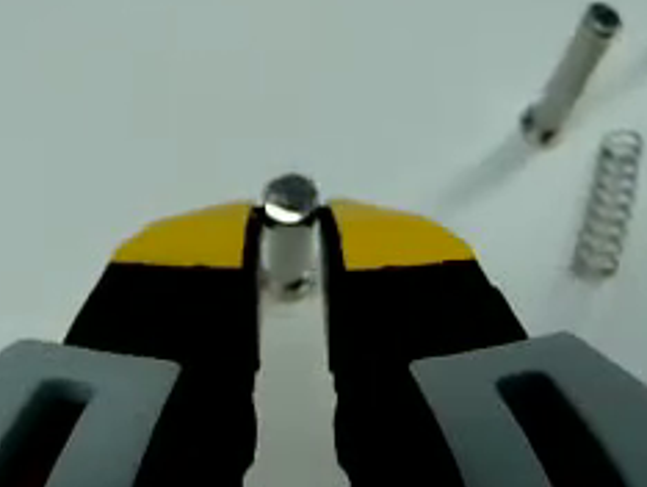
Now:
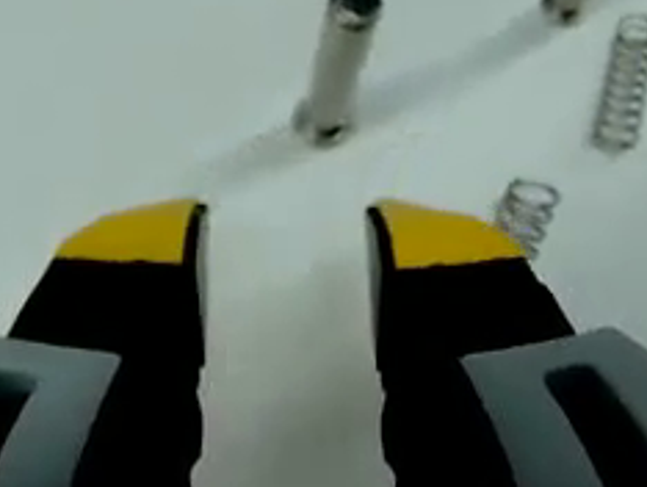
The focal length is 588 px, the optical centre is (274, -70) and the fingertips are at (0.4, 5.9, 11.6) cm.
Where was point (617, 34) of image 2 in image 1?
[604, 151]
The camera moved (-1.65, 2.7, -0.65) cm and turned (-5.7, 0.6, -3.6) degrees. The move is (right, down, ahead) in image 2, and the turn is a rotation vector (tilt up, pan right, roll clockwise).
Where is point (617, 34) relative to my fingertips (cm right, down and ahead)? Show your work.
In image 1: (604, 151)
Lens distortion: too large to triangulate
Depth ≈ 18.5 cm
Right of the camera ≈ 12.5 cm
Down from the camera ≈ 3.8 cm
From the fingertips = (right, down, depth) - fingertips = (12.5, 3.8, 18.5) - (0.4, 5.9, 11.6) = (12.1, -2.1, 6.9) cm
Would closing now pinch that exact spot? no
